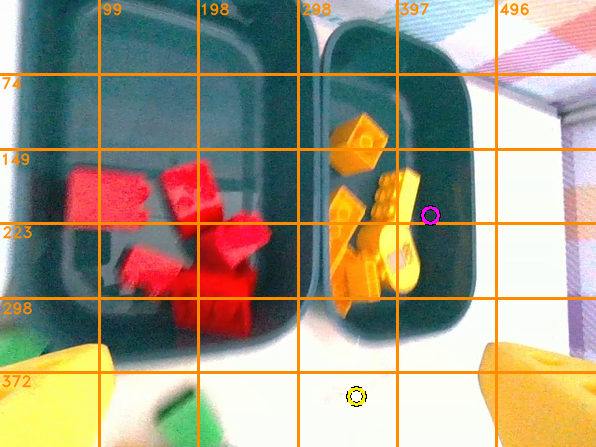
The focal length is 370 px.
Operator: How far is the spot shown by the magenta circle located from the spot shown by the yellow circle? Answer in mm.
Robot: It comes to 183 mm.
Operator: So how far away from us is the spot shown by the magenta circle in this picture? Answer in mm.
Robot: I'd estimate 355 mm.
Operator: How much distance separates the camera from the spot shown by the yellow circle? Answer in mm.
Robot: About 330 mm.
